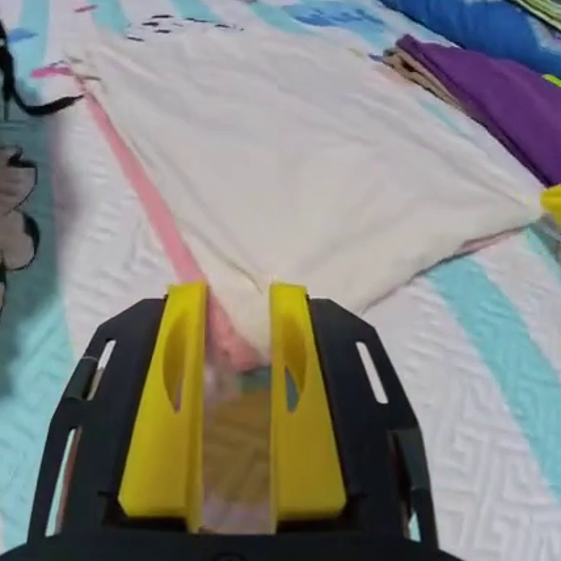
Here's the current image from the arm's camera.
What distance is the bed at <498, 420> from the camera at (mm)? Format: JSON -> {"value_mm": 208}
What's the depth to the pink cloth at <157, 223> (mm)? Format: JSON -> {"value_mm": 239}
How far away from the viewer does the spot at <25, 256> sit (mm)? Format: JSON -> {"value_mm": 210}
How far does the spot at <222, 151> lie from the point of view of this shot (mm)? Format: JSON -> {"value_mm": 278}
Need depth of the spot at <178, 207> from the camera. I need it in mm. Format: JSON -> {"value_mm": 245}
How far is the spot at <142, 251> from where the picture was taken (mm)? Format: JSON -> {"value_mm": 229}
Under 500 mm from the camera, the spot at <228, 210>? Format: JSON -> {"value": true}
